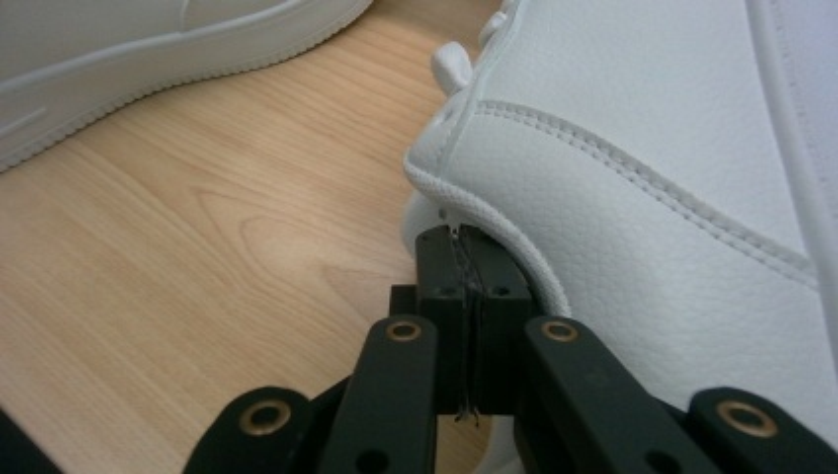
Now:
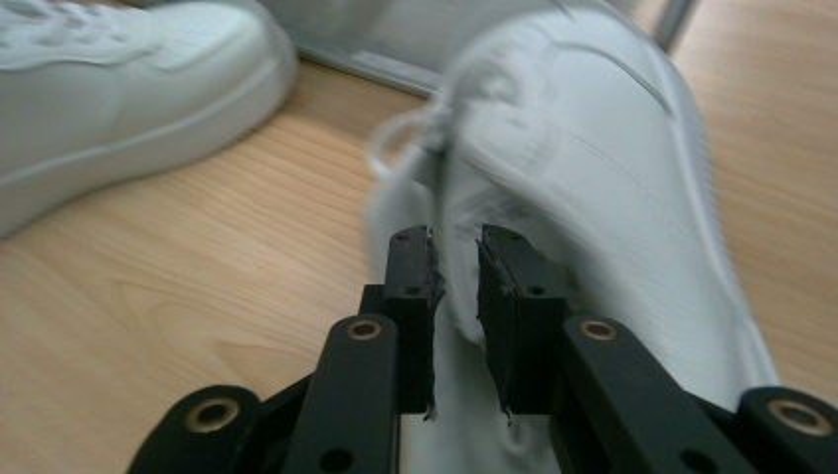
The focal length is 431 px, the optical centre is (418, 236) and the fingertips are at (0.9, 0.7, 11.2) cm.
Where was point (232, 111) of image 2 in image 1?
[324, 3]
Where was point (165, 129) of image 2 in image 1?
[251, 17]
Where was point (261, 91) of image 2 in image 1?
out of view
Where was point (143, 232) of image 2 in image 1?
[224, 137]
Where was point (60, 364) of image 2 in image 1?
[141, 277]
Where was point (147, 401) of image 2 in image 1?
[244, 325]
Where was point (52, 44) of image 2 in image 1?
out of view
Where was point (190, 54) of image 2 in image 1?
out of view
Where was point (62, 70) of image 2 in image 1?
out of view
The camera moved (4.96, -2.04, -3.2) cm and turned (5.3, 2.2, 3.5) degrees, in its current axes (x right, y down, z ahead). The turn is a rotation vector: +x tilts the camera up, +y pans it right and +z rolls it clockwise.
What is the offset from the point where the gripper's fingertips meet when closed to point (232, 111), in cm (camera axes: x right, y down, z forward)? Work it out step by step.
In image 1: (324, 3)
Lens distortion: small
With the camera's turn undone = (324, 3) rotated by (-5.3, -2.2, -3.5) degrees = (299, 57)
Disparity in x = 299 - 232 = 67 px
Pixels from centre = 299 - 418 = -119 px
Depth = (focal length * move right - pixels from centre * move ahead) / disparity = (431 * 4.96 - (-119) * (-3.2)) / 67 = (2137.76 - 380.8) / 67 = 1756.96 / 67 = 26.2 cm
Right of the camera = (x - centre x) * depth / focal length = (232 - 418) * 26.2 / 431 = -11.3 cm
Down from the camera = (y - centre y) * depth / focal length = (111 - 236) * 26.2 / 431 = -7.6 cm
Offset = (right, down, depth) - fingertips = (-11.3, -7.6, 26.2) - (0.9, 0.7, 11.2) = (-12.2, -8.3, 15.0) cm
Between the fingers? no
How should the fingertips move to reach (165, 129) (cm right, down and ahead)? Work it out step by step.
In image 1: (251, 17)
Lens distortion: small
With the camera's turn undone = (251, 17) rotated by (-5.3, -2.2, -3.5) degrees = (227, 73)
Disparity in x = 227 - 165 = 62 px
Pixels from centre = 227 - 418 = -191 px
Depth = (focal length * move right - pixels from centre * move ahead) / disparity = (431 * 4.96 - (-191) * (-3.2)) / 62 = (2137.76 - 611.2) / 62 = 1526.56 / 62 = 24.6 cm
Right of the camera = (x - centre x) * depth / focal length = (165 - 418) * 24.6 / 431 = -14.4 cm
Down from the camera = (y - centre y) * depth / focal length = (129 - 236) * 24.6 / 431 = -6.1 cm
Offset = (right, down, depth) - fingertips = (-14.4, -6.1, 24.6) - (0.9, 0.7, 11.2) = (-15.3, -6.8, 13.4) cm
Between the fingers? no
